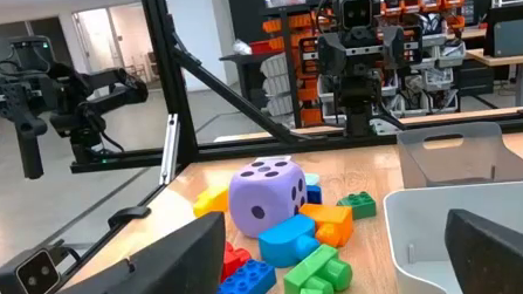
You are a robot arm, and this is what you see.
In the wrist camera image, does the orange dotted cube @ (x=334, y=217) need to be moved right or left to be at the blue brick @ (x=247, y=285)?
left
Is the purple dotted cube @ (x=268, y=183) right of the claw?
no
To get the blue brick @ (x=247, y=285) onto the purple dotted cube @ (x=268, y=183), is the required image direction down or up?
up
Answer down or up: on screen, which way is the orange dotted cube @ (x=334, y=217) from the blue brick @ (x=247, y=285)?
up
